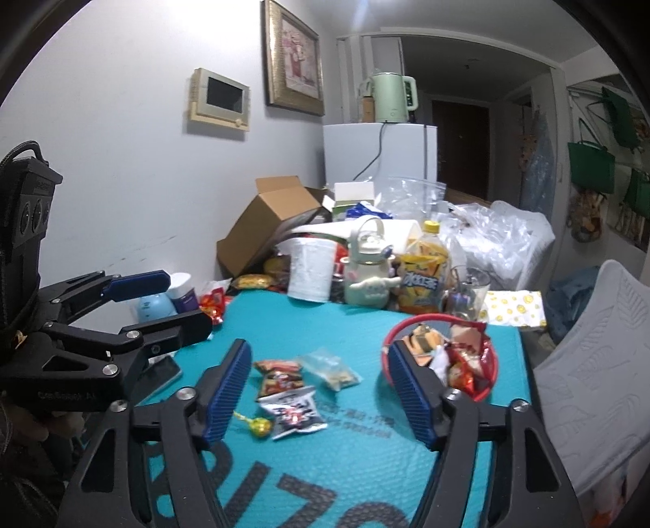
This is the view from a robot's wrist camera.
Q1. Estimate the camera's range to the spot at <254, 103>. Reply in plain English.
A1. Estimated at 65.9 centimetres.

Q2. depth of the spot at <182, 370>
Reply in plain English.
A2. It's 37.9 centimetres away.

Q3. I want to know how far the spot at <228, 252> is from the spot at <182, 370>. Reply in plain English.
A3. 34.2 centimetres

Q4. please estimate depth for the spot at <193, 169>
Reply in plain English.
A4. Somewhere near 52.0 centimetres.

